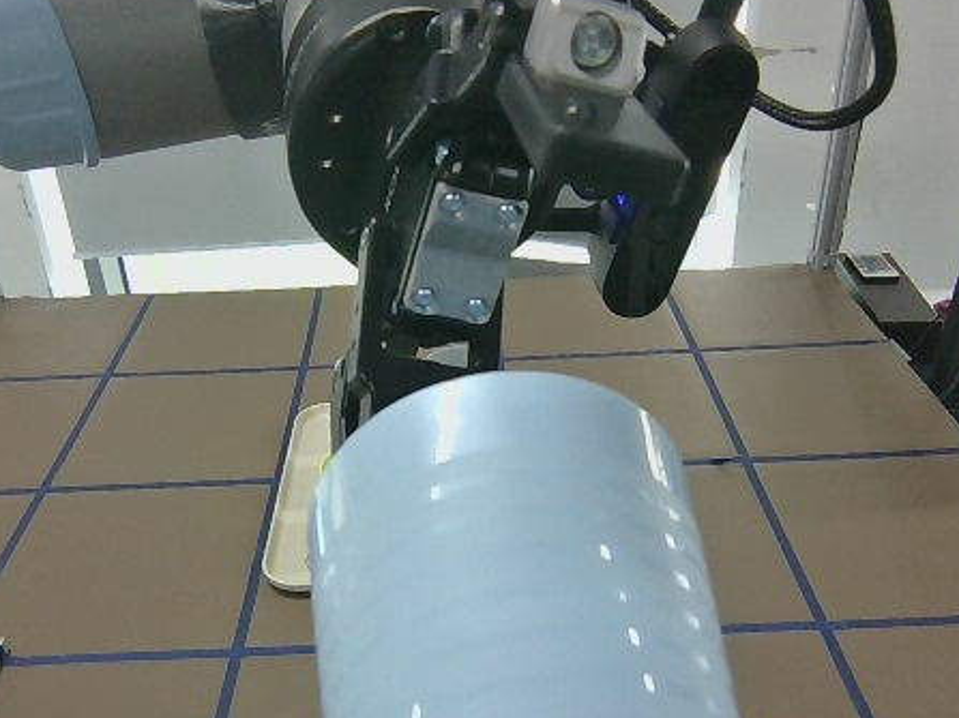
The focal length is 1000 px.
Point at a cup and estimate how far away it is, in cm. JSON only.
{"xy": [518, 648], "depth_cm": 13.3}
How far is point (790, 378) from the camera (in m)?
1.157
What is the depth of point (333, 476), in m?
0.181
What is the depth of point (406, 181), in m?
0.230
